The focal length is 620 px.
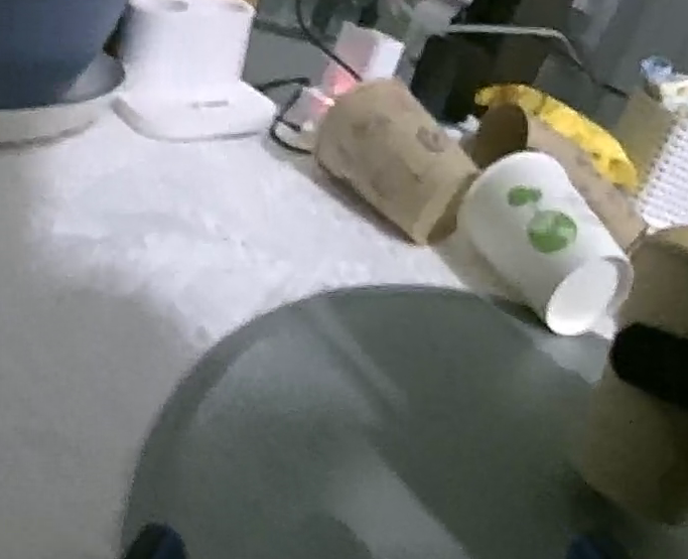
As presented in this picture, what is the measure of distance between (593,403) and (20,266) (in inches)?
8.40

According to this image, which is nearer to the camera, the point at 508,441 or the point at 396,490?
the point at 396,490

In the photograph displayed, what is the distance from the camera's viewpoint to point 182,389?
0.623ft

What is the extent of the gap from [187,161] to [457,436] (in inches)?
8.60

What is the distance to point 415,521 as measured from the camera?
17.4 centimetres

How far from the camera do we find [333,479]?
0.584 ft

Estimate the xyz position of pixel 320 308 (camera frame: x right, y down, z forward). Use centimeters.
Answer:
(-1.0, 1.2, 25.4)

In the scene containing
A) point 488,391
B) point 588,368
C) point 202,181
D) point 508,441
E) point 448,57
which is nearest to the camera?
point 508,441

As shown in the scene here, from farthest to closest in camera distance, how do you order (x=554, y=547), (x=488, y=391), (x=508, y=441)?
(x=488, y=391) → (x=508, y=441) → (x=554, y=547)

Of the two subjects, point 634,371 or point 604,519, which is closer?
point 634,371

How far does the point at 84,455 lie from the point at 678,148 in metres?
0.54

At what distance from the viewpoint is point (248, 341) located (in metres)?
0.22

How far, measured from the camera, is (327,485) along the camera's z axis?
175 mm

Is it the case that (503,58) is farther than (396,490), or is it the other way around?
(503,58)

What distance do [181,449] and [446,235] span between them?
223 mm

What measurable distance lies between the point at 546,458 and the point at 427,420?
50 mm

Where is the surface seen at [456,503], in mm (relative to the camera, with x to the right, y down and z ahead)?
(36, 71, 185)

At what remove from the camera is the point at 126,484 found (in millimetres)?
154

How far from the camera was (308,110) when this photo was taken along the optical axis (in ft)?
1.37

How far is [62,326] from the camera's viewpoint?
7.72 inches

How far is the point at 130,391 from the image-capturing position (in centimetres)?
18.3

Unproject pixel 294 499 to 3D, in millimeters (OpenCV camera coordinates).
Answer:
(-14, 62, 167)

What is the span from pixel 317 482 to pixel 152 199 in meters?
0.17
